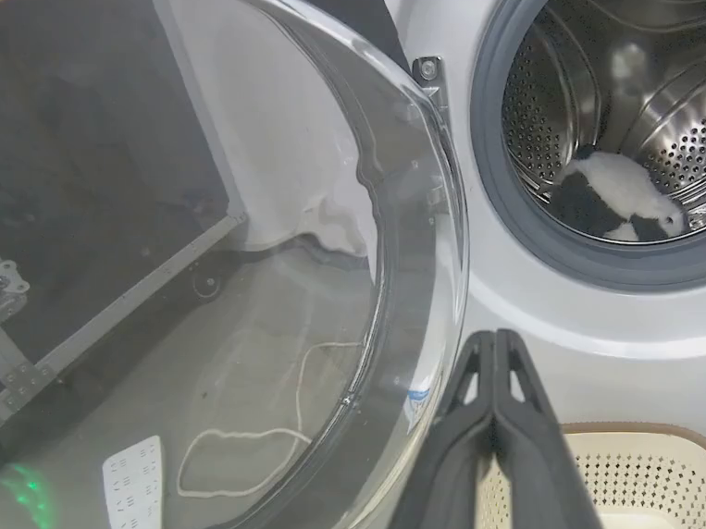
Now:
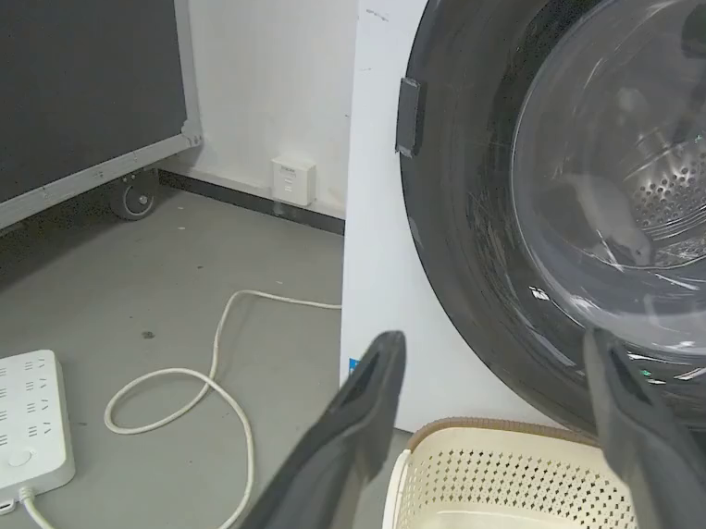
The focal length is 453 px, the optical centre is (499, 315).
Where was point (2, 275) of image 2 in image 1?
[112, 374]
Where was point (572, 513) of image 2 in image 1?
[656, 503]
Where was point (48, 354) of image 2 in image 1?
[156, 439]
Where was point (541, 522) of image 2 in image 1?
[626, 517]
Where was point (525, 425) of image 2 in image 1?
[584, 425]
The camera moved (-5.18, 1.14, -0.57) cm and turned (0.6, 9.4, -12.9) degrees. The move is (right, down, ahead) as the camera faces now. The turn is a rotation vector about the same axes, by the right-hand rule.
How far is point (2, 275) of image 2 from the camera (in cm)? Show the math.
In image 1: (112, 374)
Lens distortion: too large to triangulate
Estimated depth ≈ 79.3 cm
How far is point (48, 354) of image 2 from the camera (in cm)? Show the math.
In image 1: (156, 439)
Lens distortion: too large to triangulate
Estimated depth ≈ 64.8 cm
